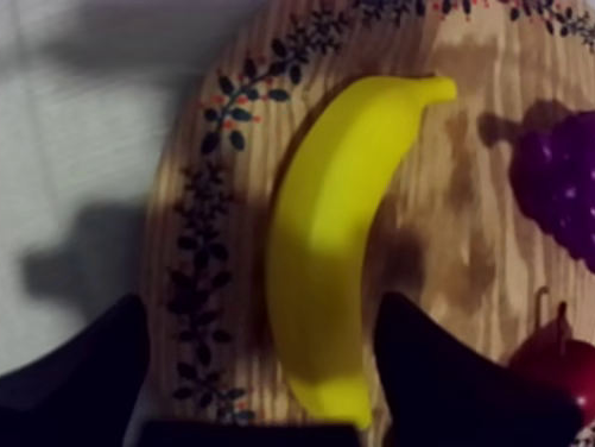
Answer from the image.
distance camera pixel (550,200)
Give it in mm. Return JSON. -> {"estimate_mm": 169}
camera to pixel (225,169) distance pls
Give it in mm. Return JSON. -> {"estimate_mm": 161}
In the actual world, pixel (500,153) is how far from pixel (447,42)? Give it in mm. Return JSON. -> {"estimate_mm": 55}
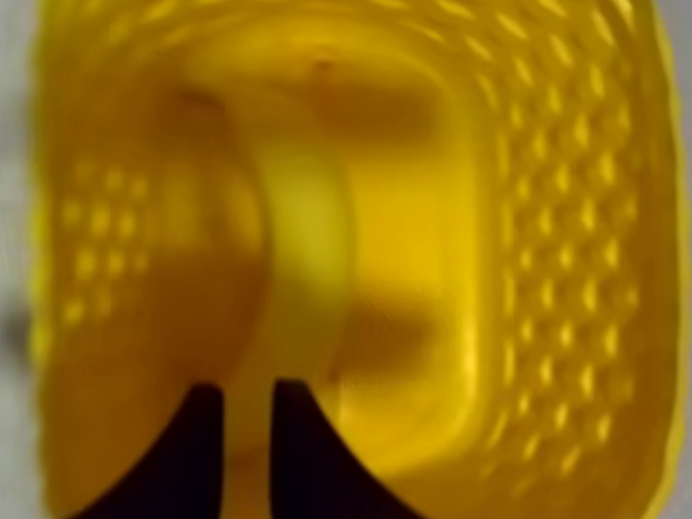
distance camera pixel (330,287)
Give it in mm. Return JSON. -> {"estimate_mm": 269}
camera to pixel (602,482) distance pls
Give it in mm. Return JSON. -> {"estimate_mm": 206}
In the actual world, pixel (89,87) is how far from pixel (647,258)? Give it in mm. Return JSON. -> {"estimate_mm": 174}
